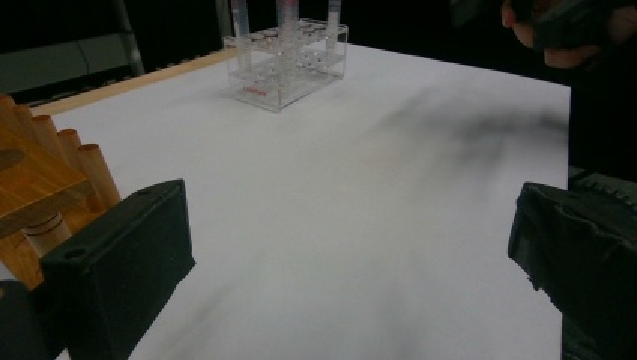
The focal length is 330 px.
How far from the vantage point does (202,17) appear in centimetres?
239.0

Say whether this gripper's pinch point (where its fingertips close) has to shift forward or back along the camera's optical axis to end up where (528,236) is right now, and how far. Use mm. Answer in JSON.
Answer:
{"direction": "back", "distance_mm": 33}

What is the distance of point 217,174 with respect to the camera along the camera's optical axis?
0.287m

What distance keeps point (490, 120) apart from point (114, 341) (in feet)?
1.366

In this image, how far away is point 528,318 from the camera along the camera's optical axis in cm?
18.1

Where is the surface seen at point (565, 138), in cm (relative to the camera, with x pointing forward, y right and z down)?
(35.0, 26.7, -4.5)

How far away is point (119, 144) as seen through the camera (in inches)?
12.68

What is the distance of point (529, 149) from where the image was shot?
1.088ft

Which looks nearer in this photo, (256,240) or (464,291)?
(464,291)

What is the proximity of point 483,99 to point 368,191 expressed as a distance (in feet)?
0.886

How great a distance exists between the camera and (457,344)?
0.169m

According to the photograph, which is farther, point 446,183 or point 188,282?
point 446,183

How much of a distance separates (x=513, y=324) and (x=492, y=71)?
1.574 ft

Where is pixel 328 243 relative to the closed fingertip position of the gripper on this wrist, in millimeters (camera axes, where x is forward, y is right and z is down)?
(111, -3, 36)

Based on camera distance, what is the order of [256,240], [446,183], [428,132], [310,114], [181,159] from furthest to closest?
[310,114] → [428,132] → [181,159] → [446,183] → [256,240]

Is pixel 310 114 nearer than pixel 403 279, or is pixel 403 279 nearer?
pixel 403 279

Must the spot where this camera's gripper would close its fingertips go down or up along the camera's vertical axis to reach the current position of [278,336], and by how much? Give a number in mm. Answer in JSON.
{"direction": "down", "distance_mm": 75}

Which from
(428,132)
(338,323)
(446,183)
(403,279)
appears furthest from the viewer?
(428,132)

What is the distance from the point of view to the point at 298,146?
331mm

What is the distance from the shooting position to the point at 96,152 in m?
0.178

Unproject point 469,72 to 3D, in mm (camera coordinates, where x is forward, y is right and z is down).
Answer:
(529, 246, -176)

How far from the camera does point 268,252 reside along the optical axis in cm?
21.7

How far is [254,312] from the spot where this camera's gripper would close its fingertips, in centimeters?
10.6

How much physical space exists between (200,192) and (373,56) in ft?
1.468

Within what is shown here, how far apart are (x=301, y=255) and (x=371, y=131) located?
0.191 metres

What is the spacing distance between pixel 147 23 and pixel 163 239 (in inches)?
98.24

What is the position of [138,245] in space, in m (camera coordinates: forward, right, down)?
(0.069, -0.038, 0.014)
